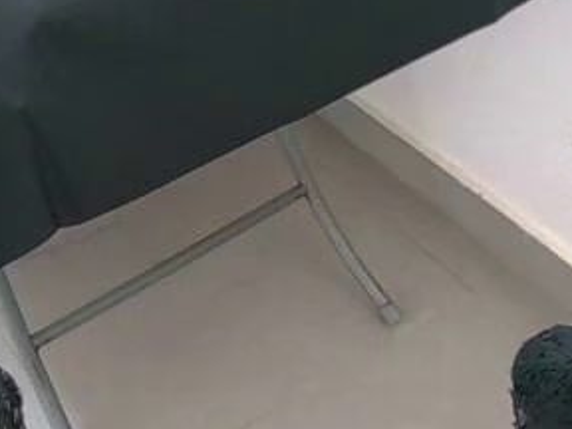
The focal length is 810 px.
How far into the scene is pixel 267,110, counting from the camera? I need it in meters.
The camera is separated from pixel 267,110 by 0.33 m.
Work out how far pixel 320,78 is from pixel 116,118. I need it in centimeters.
The segment joining pixel 320,78 and pixel 116,118 has a length of 9 cm.
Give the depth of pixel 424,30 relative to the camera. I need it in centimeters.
The camera is separated from pixel 424,30 by 37 cm.
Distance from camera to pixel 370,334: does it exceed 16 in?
yes
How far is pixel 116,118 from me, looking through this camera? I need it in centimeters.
In this image, the depth of pixel 116,118 is roughly 29 cm.
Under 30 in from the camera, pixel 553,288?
no
